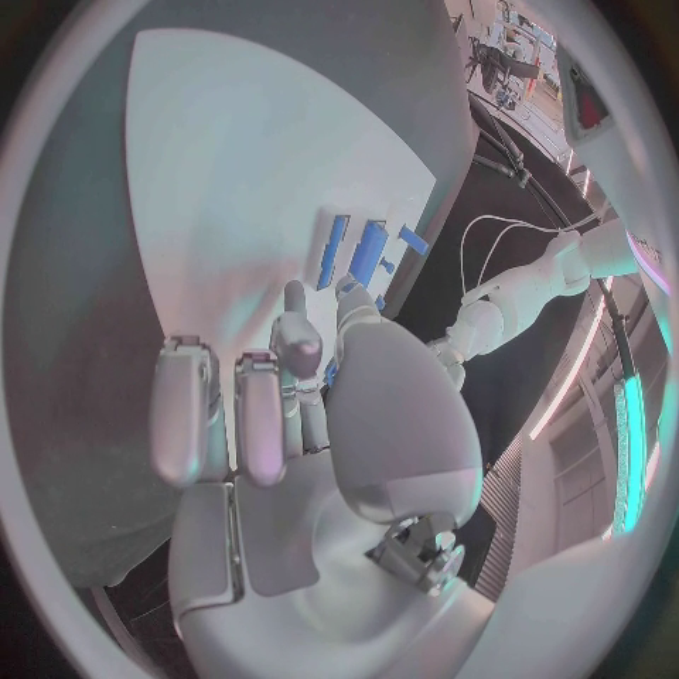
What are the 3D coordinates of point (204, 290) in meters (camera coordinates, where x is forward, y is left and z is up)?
(0.087, 0.069, 0.021)

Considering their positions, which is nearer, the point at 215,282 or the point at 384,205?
the point at 215,282

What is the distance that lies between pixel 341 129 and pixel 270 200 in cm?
6.0

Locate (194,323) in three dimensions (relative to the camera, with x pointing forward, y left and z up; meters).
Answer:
(0.091, 0.079, 0.007)

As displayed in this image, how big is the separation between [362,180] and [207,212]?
12.1 cm

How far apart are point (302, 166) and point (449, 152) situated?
0.333 m

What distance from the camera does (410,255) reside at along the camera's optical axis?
0.410 m

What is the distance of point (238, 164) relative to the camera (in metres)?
0.066

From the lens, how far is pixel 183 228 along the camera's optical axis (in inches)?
2.45

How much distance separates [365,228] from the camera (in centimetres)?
15.1

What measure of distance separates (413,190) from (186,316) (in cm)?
27.7

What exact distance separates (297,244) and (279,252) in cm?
1.6

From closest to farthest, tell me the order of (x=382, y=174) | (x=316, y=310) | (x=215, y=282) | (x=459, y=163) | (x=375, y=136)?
(x=215, y=282)
(x=375, y=136)
(x=382, y=174)
(x=316, y=310)
(x=459, y=163)

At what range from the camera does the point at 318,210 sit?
0.397 feet

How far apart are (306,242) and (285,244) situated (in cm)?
2.0

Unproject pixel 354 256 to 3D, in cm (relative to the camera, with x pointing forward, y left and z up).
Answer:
(16.5, -1.9, 5.9)

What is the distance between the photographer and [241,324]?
12.4 centimetres

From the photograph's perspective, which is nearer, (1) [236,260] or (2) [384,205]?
(1) [236,260]

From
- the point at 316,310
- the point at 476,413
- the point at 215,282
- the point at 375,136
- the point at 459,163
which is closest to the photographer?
the point at 215,282

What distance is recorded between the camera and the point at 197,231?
68 mm

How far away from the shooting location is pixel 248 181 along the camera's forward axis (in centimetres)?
7.4

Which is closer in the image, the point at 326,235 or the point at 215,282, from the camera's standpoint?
the point at 215,282

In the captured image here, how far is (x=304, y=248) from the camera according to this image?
0.433 ft
